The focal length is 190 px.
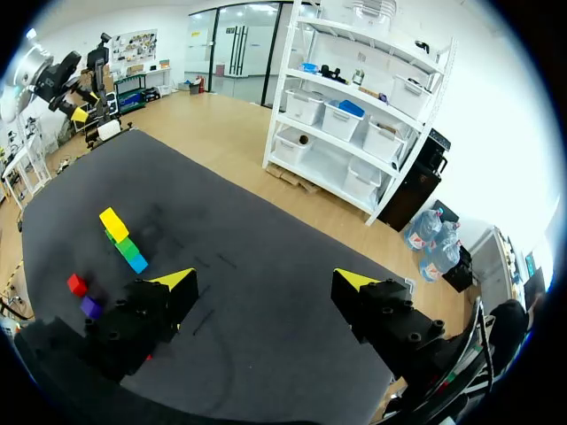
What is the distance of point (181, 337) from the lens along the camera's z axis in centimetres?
21.5

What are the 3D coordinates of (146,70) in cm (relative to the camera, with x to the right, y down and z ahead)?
(-205.4, -223.9, 193.6)

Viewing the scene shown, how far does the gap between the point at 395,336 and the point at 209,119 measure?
2753 mm

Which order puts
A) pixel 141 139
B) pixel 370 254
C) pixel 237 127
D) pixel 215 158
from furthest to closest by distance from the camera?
1. pixel 237 127
2. pixel 215 158
3. pixel 370 254
4. pixel 141 139

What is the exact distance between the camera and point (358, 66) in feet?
3.698

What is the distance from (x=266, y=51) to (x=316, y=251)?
125.88 inches

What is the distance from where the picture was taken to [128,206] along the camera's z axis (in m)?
0.364

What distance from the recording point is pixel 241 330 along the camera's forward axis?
0.247 meters

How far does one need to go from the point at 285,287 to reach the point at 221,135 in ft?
6.799

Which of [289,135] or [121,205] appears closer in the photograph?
[121,205]

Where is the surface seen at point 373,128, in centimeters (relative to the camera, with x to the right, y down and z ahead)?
(68.6, -52.3, 105.3)

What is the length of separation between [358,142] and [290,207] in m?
0.734

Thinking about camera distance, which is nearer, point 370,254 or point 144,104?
point 370,254

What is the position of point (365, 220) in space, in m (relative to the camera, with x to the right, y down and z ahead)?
(0.817, 0.120, 1.488)

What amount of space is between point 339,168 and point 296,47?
1272 mm

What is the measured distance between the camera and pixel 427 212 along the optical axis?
3.866 ft

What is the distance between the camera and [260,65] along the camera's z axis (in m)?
2.464

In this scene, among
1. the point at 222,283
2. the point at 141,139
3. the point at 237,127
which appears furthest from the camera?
the point at 237,127

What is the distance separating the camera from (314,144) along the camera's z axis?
1.820 metres

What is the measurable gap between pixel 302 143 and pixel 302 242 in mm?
1140

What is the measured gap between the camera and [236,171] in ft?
5.372

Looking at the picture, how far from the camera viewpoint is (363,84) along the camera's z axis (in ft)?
3.937
